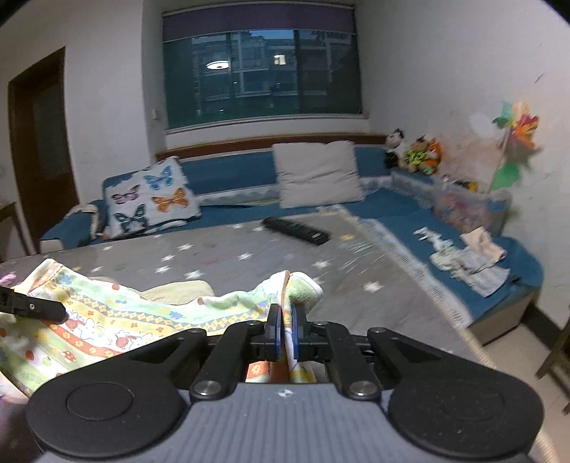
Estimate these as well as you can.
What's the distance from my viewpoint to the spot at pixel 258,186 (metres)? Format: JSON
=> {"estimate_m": 1.87}
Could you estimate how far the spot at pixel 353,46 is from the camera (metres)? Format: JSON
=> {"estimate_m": 2.21}
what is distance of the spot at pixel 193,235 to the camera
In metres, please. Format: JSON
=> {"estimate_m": 0.57}
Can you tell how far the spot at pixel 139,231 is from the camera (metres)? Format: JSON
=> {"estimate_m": 1.45}
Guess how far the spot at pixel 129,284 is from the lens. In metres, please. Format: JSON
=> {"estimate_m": 0.40}
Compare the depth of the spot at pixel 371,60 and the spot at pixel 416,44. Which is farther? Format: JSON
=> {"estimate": "spot at pixel 371,60"}
